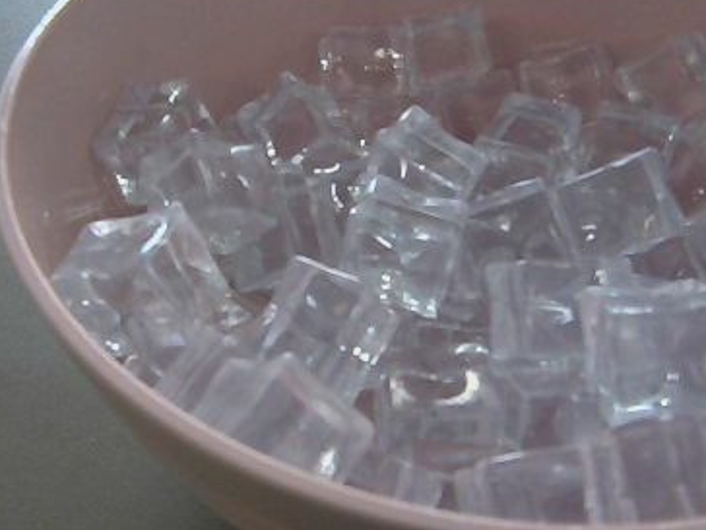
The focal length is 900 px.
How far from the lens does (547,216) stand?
218 mm

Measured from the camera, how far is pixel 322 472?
0.501ft

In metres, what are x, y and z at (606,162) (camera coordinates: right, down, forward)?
(0.064, -0.026, 0.230)

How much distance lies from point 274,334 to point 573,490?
0.068 meters

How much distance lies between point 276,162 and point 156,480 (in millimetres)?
89

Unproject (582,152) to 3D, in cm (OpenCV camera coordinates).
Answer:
(5.9, -2.9, 23.3)

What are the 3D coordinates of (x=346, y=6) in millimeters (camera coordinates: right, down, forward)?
(-2, -75, 262)

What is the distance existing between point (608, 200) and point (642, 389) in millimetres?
63

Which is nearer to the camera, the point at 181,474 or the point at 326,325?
the point at 181,474

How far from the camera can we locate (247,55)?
25.6 cm

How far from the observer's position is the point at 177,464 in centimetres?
14.9

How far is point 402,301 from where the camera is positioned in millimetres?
204

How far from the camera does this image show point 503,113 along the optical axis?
0.250 meters

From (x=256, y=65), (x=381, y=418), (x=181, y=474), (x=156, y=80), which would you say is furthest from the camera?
(x=256, y=65)

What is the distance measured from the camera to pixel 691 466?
15.9 centimetres

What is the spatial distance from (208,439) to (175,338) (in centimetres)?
5.2

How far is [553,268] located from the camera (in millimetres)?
204

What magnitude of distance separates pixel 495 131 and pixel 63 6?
0.380ft

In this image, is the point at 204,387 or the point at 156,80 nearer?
the point at 204,387

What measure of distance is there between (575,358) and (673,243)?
44 millimetres

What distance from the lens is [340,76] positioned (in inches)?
10.45

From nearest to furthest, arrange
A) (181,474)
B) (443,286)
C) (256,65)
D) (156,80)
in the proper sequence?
(181,474) < (443,286) < (156,80) < (256,65)
